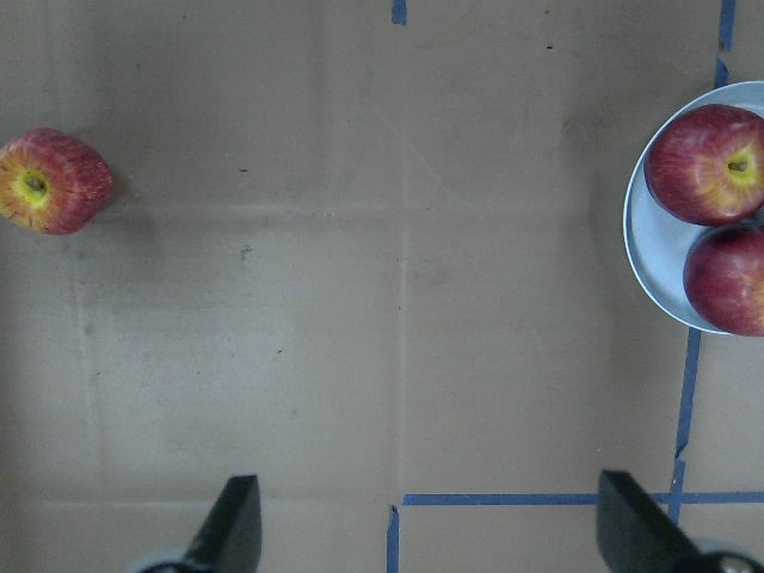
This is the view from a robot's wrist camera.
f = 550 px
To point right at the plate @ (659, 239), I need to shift 19.0 cm right and 6.8 cm up.
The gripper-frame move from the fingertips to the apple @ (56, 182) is 22.1 cm left, 10.5 cm up and 19.9 cm forward.
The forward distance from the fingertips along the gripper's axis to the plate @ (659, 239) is 26.2 cm.
